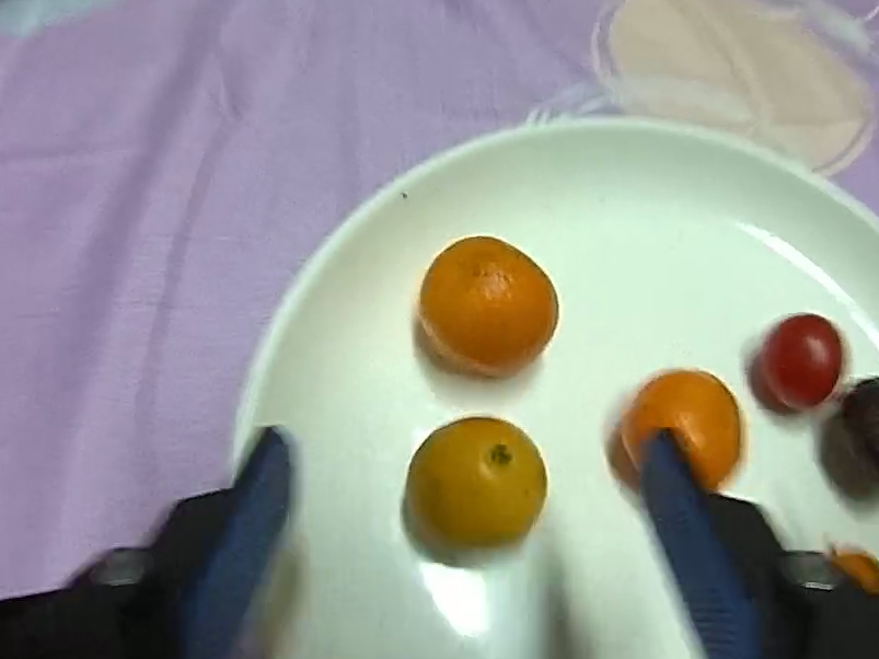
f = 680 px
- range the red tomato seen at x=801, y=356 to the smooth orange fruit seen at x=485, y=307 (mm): 102
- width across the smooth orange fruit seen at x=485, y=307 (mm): 39
